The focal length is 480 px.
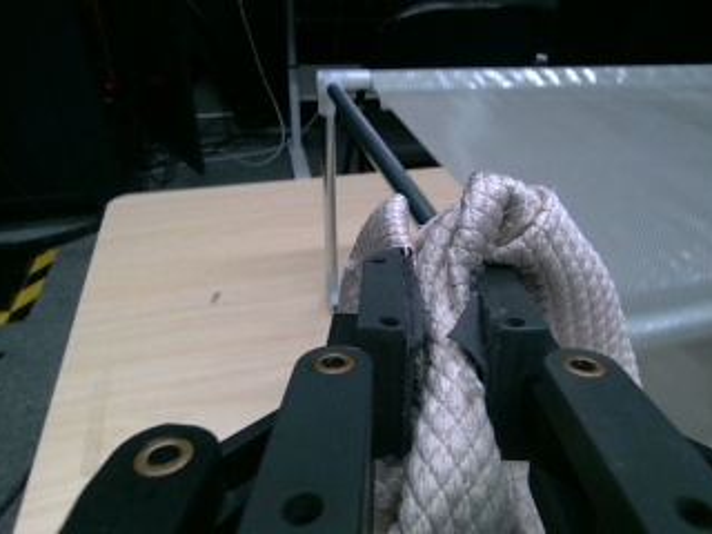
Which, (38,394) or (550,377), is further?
(38,394)

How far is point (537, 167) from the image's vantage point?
236 millimetres

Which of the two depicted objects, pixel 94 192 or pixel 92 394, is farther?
pixel 94 192

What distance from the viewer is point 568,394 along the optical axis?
2.57 inches

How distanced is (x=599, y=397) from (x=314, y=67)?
2.23 meters

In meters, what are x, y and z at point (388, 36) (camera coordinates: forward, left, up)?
(1.089, -0.075, 0.522)

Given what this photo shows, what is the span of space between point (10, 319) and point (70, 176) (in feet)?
1.72

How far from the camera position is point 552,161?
0.795 feet

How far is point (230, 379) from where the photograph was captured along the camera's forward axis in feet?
1.18

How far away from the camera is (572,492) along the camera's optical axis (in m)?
0.07

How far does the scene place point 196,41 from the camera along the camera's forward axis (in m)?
2.16

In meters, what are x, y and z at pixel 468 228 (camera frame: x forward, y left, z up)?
(0.106, -0.025, 0.009)

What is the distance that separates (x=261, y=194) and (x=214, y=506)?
55.3 cm

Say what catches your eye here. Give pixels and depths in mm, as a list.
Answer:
- translucent top sheet [655, 143]: 265 mm
- cloth [528, 239]: 101 mm

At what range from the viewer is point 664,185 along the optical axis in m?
0.23

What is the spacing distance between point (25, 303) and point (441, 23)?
4.201 feet

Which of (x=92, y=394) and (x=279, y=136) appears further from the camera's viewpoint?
(x=279, y=136)

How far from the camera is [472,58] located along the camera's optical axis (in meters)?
1.15
